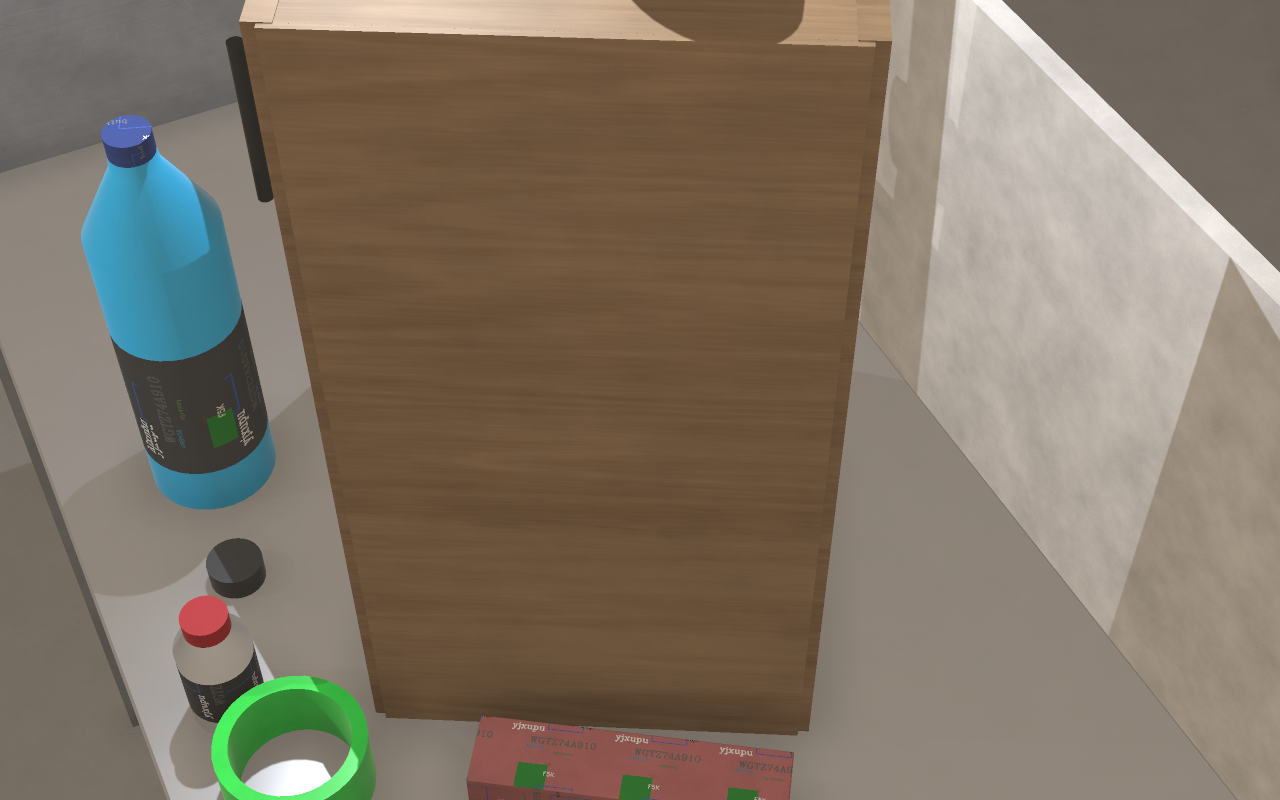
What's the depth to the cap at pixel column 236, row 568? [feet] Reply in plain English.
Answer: Roughly 4.2 feet.
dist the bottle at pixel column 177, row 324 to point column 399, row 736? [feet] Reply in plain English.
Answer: Estimated: 1.0 feet.
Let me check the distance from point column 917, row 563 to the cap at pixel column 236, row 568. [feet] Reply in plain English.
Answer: 1.5 feet
